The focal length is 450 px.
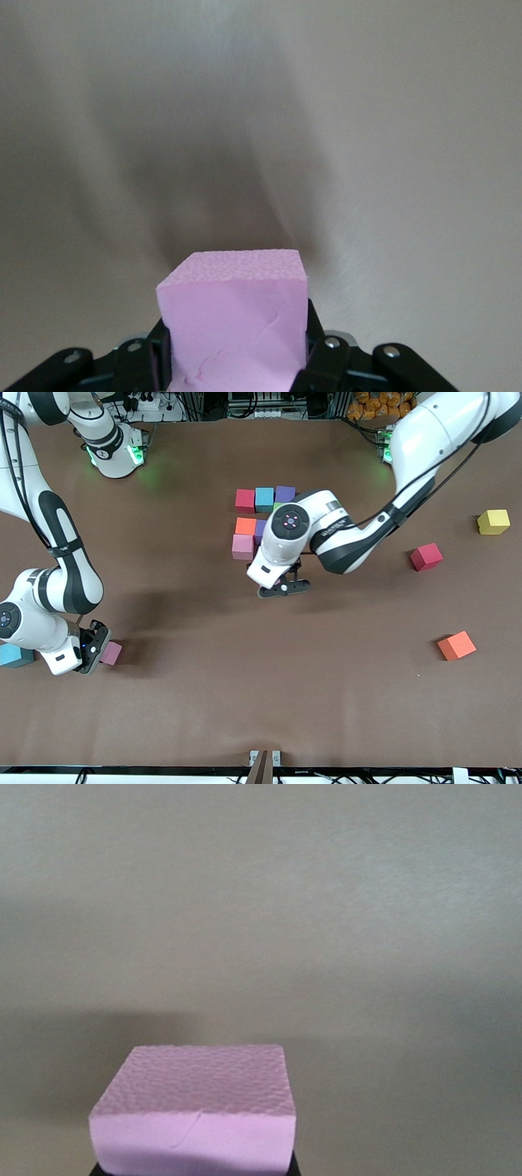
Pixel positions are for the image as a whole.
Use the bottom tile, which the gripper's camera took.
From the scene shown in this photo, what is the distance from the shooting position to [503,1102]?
1.002 feet

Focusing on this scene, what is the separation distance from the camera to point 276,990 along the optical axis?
269 mm

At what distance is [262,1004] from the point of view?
26.9 cm

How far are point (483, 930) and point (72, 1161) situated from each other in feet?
0.95

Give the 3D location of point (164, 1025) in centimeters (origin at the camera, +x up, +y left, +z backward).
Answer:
(-2.7, 5.7, -26.2)

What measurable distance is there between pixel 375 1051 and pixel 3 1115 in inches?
9.16

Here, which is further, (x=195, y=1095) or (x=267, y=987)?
(x=267, y=987)

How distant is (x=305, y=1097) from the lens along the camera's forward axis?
28.4 centimetres

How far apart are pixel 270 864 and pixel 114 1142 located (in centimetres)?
17.8

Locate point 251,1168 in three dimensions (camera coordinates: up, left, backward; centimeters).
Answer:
(-5.4, 0.3, -12.6)

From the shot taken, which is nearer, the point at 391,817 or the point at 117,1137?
the point at 117,1137

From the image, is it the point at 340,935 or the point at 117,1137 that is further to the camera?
the point at 340,935

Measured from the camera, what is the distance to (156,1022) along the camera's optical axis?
26.1cm

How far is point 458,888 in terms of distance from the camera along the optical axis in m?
0.27

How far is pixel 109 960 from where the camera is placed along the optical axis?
25.1 centimetres

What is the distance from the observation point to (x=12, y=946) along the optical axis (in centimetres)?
24.2

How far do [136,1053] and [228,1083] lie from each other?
0.05 m

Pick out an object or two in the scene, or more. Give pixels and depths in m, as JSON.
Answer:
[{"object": "pink block", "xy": [195, 1118], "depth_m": 0.122}]
